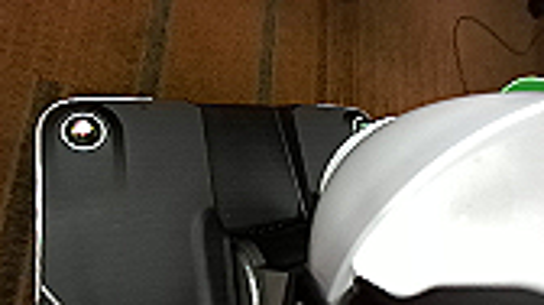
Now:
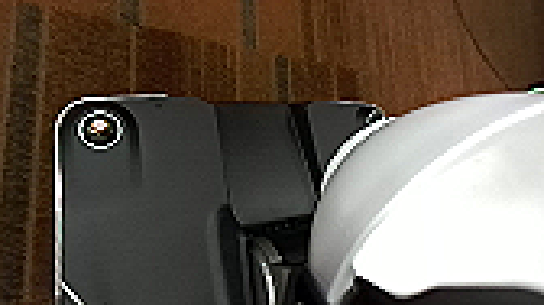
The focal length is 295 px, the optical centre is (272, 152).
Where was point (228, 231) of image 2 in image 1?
[212, 235]
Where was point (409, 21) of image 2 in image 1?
[413, 59]
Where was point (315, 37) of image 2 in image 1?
[322, 61]
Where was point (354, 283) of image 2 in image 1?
on the gripper
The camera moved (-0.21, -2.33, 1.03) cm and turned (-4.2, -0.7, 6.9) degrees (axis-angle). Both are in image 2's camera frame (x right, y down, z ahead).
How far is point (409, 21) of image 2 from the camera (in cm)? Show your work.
In image 1: (413, 59)
Lens distortion: small
With the camera's turn undone = (413, 59) rotated by (4.2, 0.7, -6.9) degrees = (408, 17)
Disparity in y = 17 - 21 = -4 px, too small to triangulate
Depth by eye ≈ 123.8 cm
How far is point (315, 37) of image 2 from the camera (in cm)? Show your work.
In image 1: (322, 61)
Lens distortion: small
With the camera's turn undone = (322, 61) rotated by (4.2, 0.7, -6.9) degrees = (314, 31)
Disparity in y = 31 - 37 = -6 px, too small to triangulate
Depth by eye ≈ 98.7 cm
